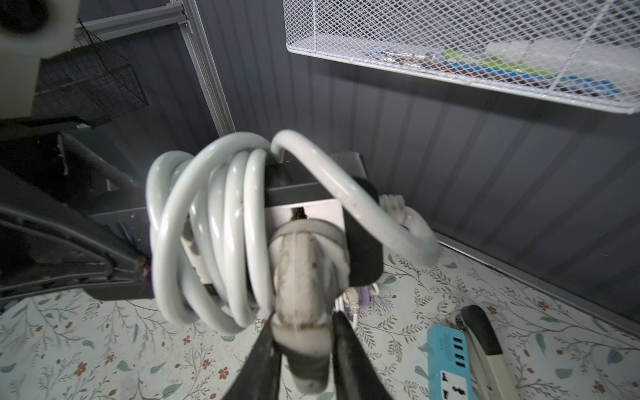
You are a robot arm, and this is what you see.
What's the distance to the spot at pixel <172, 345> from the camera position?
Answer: 0.407 metres.
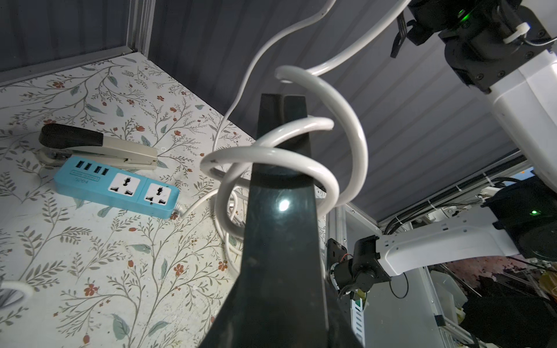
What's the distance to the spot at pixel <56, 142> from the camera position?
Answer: 0.276 metres.
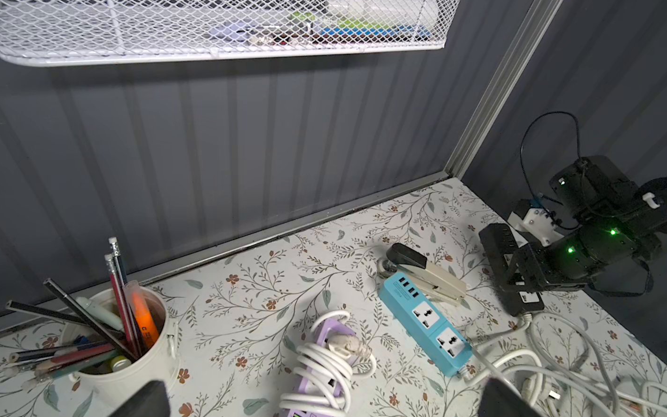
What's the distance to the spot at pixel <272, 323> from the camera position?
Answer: 0.467 metres.
